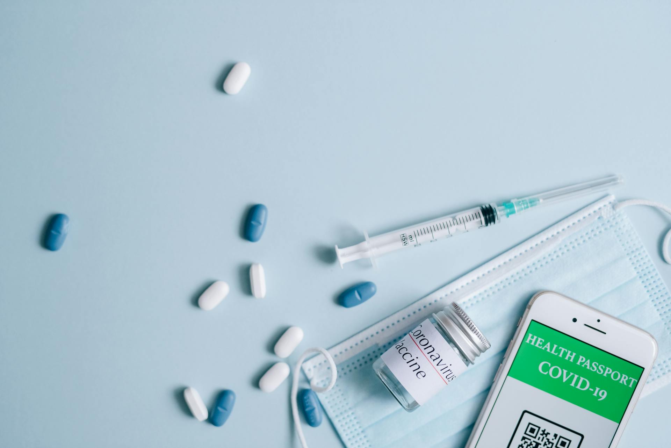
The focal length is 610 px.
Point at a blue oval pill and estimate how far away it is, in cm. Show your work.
Position in the image: (357, 294)
Opposite edges: (339, 302), (376, 286)
Span in the image = sqrt((376 - 339)^2 + (302 - 286)^2) = 40 px
Real span: about 2.1 cm
Depth = focal length * real span / span in the image = 610 * 2.1 / 40 = 32.0 cm
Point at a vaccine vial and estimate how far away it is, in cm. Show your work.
Position in the image: (431, 356)
Opposite edges: (389, 389), (474, 323)
Span in the image = sqrt((474 - 389)^2 + (389 - 323)^2) = 108 px
Real span: about 5.1 cm
Depth = focal length * real span / span in the image = 610 * 5.1 / 108 = 28.8 cm
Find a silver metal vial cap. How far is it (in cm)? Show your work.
Position in the image: (463, 331)
Opposite edges: (444, 308), (480, 353)
Span in the image = sqrt((480 - 444)^2 + (353 - 308)^2) = 58 px
Real span: about 2.8 cm
Depth = focal length * real span / span in the image = 610 * 2.8 / 58 = 29.4 cm
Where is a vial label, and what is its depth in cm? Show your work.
Position in the image: (423, 362)
Opposite edges: (398, 340), (449, 383)
Span in the image = sqrt((449 - 398)^2 + (383 - 340)^2) = 67 px
Real span: about 3.1 cm
Depth = focal length * real span / span in the image = 610 * 3.1 / 67 = 28.2 cm
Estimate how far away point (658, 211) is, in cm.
31.8
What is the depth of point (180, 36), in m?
0.31
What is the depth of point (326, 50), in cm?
31.4
